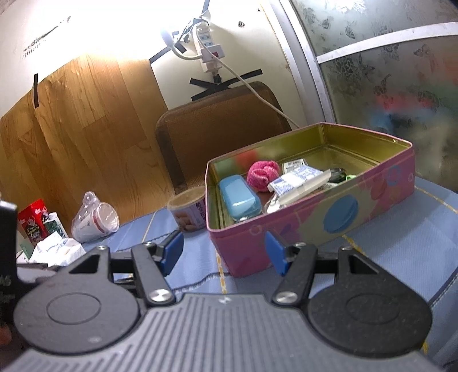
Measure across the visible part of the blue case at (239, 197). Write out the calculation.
True size ~ 5.0 cm
Edge pixels: (224, 203), (254, 192)
Apparent size = sqrt((254 - 224)**2 + (203 - 192)**2) = 32 px
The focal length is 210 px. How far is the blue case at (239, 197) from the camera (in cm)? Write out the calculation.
Depth = focal length * true size / apparent size = 210 * 5.0 / 32 = 32.8 cm
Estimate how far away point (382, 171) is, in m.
0.20
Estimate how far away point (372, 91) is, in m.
0.39
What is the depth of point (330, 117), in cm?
58.7
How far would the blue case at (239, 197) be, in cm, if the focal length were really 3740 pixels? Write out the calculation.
Depth = focal length * true size / apparent size = 3740 * 5.0 / 32 = 584.4 cm
